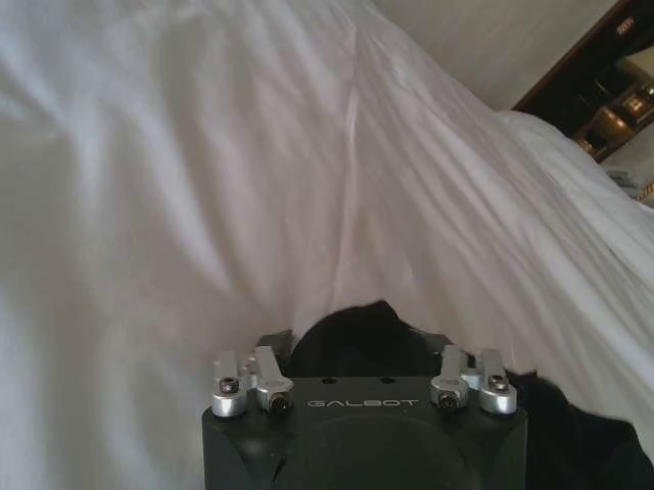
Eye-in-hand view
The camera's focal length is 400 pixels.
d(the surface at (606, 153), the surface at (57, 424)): 261.2 centimetres.
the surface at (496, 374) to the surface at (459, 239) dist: 29.3 centimetres.
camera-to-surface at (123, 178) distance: 20.9 centimetres.
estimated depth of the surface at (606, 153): 213.4 centimetres.
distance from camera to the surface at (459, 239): 41.3 centimetres.
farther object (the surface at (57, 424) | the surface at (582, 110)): The surface at (582, 110).
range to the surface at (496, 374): 13.5 centimetres.
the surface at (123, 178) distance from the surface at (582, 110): 351.6 centimetres.
